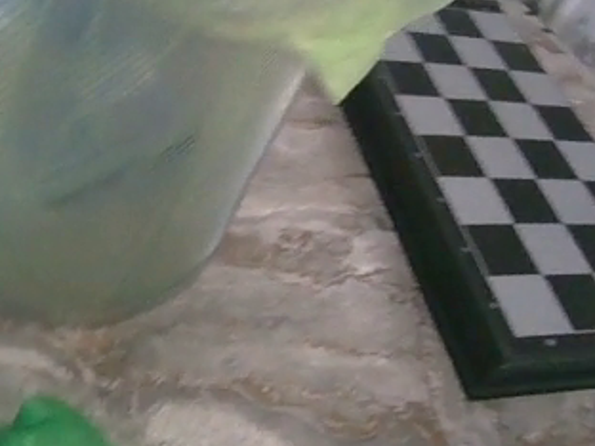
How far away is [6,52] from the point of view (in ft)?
0.774

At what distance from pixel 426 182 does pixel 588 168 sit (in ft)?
0.480

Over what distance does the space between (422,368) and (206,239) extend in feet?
0.523

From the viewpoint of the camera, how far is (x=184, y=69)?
0.814 ft

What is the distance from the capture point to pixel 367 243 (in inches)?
19.68

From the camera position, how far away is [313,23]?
233 mm

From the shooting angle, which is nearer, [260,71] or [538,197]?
[260,71]

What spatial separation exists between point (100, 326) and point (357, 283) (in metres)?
0.166

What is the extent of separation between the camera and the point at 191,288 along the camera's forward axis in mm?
428

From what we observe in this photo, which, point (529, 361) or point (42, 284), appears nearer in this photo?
point (42, 284)

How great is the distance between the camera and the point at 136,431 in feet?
1.192

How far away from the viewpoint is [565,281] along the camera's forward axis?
47.9 cm

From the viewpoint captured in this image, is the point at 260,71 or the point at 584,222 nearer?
the point at 260,71

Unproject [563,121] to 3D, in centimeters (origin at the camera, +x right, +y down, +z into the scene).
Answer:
(20.2, -7.9, 59.7)

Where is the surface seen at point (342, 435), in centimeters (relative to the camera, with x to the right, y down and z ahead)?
(2.3, 11.2, 40.3)

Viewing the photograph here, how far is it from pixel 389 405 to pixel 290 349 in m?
0.062

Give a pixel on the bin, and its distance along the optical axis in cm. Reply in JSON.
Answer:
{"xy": [71, 35], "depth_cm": 22.8}

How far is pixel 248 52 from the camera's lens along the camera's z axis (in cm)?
24.9
